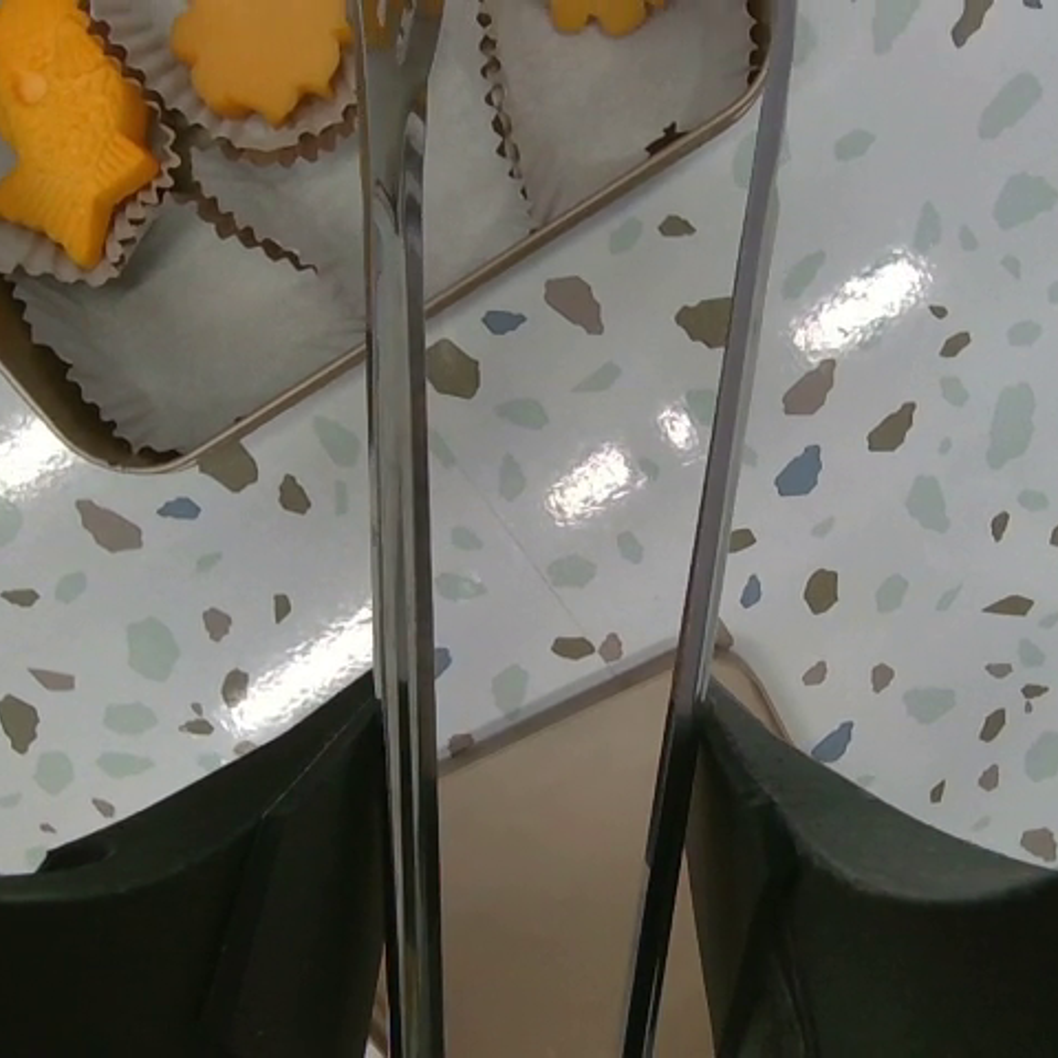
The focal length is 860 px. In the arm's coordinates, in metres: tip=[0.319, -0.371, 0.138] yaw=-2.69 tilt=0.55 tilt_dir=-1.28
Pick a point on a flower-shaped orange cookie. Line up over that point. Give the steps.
Flower-shaped orange cookie: at (258, 56)
Going straight down, the gripper lands at: (518, 499)
Error right in the image ≈ -0.060 m
Error up in the image ≈ 0.116 m
Image right, in the arm's axes = (cos(yaw), sin(yaw)) = (cos(-2.69), sin(-2.69)) = (-0.900, -0.436)
Image up, in the arm's axes = (-sin(yaw), cos(yaw)) = (0.436, -0.900)
Move = error right × image right + error up × image up = -0.060 × (-0.900, -0.436) + 0.116 × (0.436, -0.900) = (0.105, -0.078) m
New position = tip + move = (0.319, -0.371) + (0.105, -0.078) = (0.424, -0.449) m
Length of the move = √(0.105² + (-0.078)²) = 0.131 m
Lined up before moving (within 0.02 m)? 0.131 ≥ 0.02, so no
